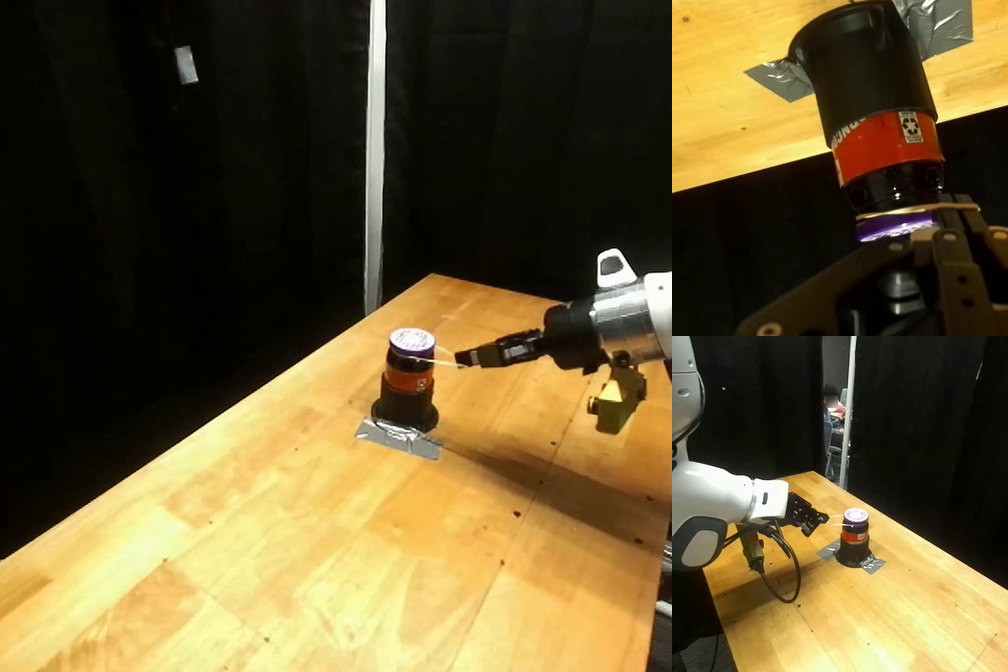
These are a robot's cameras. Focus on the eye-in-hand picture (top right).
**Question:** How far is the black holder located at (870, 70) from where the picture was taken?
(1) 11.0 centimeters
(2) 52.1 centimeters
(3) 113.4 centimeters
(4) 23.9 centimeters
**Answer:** (4)

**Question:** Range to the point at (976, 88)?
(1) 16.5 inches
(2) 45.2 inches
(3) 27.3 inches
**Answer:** (1)

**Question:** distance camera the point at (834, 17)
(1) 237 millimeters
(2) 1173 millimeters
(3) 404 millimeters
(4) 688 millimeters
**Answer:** (1)

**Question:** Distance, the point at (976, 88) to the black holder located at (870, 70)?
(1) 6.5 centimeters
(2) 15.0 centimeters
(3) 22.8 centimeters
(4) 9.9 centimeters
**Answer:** (3)

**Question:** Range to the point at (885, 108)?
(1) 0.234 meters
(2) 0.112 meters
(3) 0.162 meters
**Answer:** (1)

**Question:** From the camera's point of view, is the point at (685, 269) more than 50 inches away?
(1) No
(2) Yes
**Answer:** (1)

